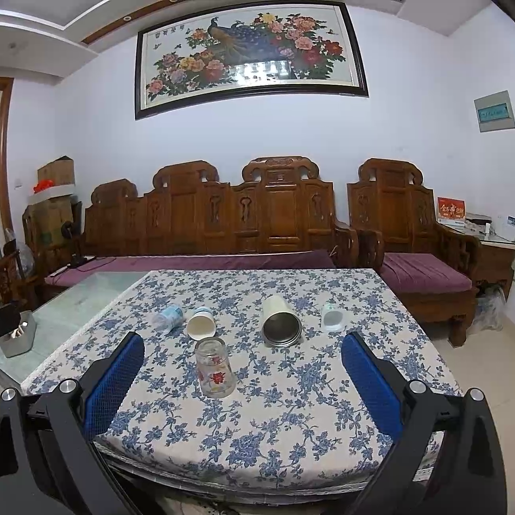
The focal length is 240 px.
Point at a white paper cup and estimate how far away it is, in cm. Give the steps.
Position in the image: (201, 326)
Opposite edges: (186, 326), (213, 319)
Apparent size = sqrt((213 - 186)**2 + (326 - 319)**2) = 28 px
Real size ~ 7.0 cm
Distance = focal length * real size / apparent size = 240 * 7.0 / 28 = 60.0 cm
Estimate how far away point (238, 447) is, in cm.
30.1
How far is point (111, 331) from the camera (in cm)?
63.1
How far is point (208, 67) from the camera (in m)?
1.401
